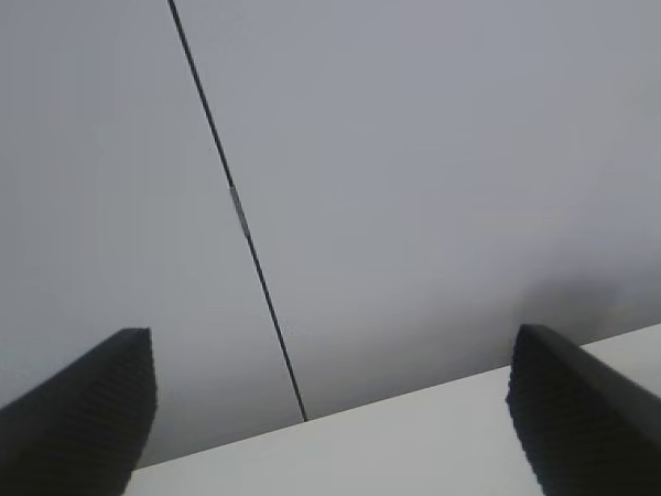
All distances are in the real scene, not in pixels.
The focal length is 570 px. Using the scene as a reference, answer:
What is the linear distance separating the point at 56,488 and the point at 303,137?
35.8 centimetres

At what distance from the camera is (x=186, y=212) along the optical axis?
431 millimetres

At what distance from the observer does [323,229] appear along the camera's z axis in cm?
46.5

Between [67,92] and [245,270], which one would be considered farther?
[245,270]

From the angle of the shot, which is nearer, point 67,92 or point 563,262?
point 67,92

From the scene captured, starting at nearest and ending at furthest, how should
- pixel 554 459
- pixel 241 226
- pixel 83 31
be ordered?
1. pixel 554 459
2. pixel 83 31
3. pixel 241 226

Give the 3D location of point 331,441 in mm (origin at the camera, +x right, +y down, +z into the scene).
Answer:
(1, 158, 472)

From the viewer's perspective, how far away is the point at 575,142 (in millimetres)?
478

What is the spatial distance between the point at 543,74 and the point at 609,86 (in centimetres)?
6.5

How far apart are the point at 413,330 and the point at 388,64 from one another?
9.86 inches

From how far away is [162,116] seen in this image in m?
0.39

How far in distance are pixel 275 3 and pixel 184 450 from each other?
41.1 cm

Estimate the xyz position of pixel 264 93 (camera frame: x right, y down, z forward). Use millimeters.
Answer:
(-46, -110, 402)

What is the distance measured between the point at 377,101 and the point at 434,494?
287 millimetres

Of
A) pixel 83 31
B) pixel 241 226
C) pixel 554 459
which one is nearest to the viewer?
pixel 554 459

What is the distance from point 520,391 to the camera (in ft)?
0.39

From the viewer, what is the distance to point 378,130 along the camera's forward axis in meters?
0.43

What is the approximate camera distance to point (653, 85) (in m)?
0.47

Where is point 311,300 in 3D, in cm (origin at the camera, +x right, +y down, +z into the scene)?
(-1.7, 4.6, 49.9)

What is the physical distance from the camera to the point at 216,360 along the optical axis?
1.677 ft

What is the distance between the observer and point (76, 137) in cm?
38.8

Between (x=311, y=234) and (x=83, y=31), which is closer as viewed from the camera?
(x=83, y=31)

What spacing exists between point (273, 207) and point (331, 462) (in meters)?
0.20
